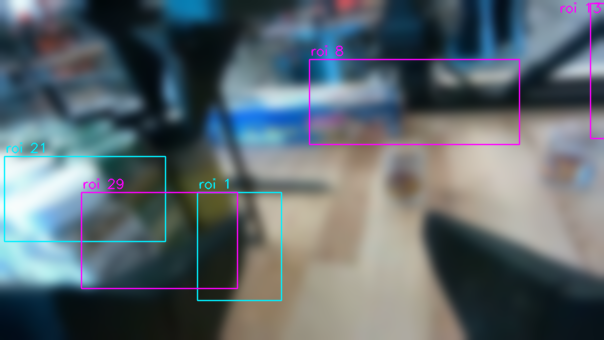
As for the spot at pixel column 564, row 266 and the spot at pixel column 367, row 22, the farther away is the spot at pixel column 367, row 22.
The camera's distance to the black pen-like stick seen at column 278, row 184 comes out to 39 cm.
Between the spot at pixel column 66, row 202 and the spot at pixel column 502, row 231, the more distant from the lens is the spot at pixel column 502, row 231.
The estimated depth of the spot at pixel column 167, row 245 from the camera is 21 cm.
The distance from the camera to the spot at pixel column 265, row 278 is 27 cm.
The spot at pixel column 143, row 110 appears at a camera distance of 24 cm.
